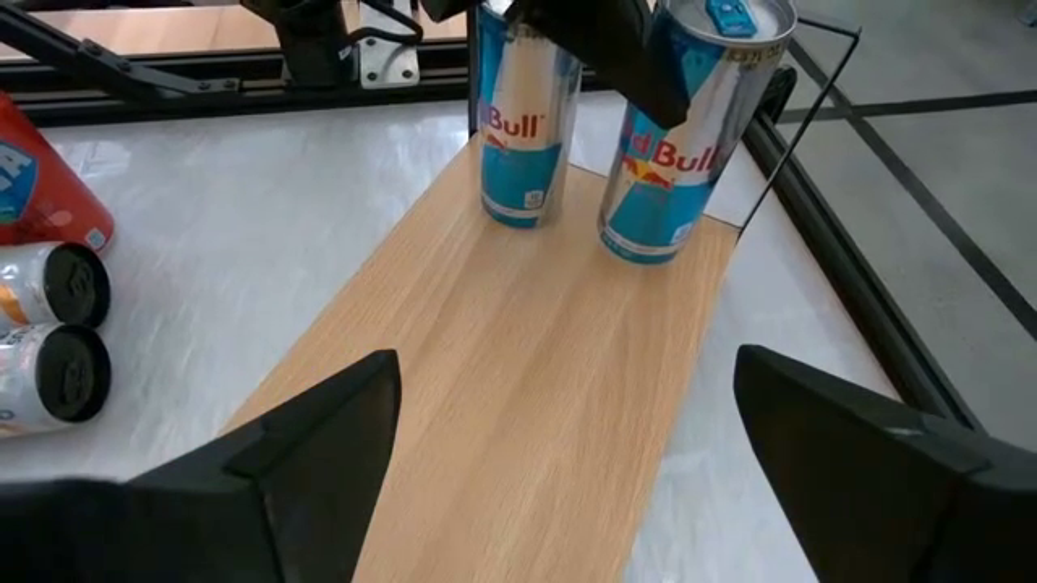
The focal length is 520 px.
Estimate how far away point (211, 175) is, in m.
0.42
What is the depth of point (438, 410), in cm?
26.3
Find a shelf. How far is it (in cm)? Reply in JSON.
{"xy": [519, 389], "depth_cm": 27.1}
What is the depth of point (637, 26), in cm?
19.3
